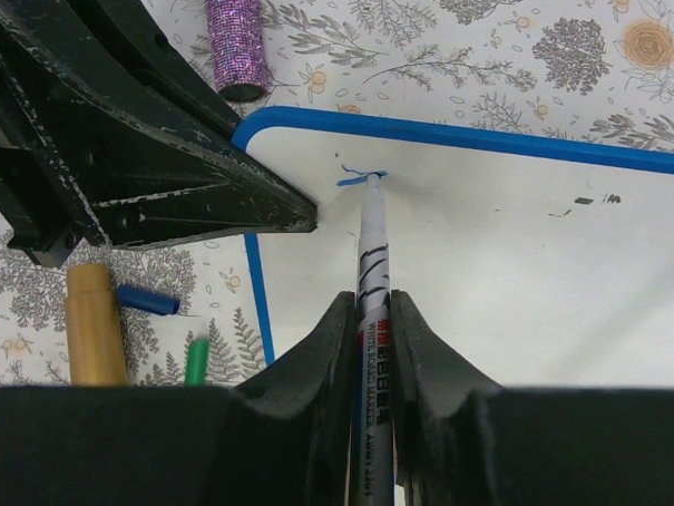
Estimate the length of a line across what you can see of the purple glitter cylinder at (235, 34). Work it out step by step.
True span ≈ 3.5 cm
Endpoints: (209, 38), (260, 32)
Span in pixels = √((260 − 209)² + (38 − 32)²) = 51 px
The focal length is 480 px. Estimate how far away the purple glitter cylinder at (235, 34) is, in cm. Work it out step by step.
Depth = focal length × true span / span in pixels = 480 × 3.5 / 51 = 32.9 cm
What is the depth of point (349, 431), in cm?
10.5
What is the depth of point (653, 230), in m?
0.18
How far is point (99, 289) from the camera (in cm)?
32.1
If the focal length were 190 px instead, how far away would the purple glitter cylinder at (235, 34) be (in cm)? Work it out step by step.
Depth = focal length × true span / span in pixels = 190 × 3.5 / 51 = 13.0 cm
